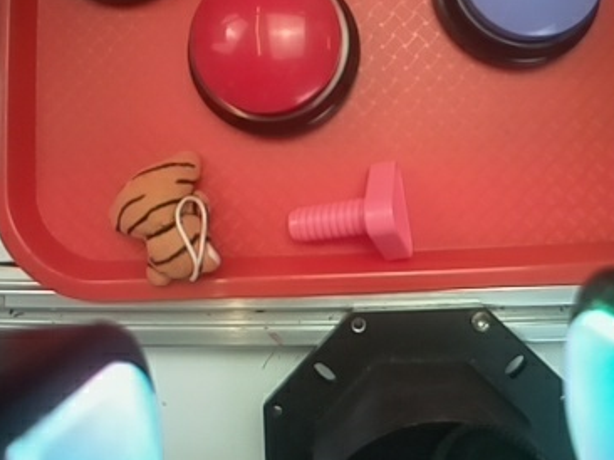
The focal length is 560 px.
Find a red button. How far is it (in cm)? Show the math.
Position in the image: (267, 44)
Edges: (188, 48), (356, 48)
Size in the image = 356 - 188 = 168 px
Actual size ≈ 8.3 cm
Depth = focal length · actual size / size in the image = 560 · 8.3 / 168 = 27.7 cm
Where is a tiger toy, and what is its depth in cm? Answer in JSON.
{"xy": [163, 219], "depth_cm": 26.1}
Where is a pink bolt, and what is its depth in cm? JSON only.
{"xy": [356, 219], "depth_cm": 27.3}
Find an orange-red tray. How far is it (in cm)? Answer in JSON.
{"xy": [31, 0], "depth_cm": 29.5}
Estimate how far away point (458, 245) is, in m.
0.292
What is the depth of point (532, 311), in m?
0.286
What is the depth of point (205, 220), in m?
0.268
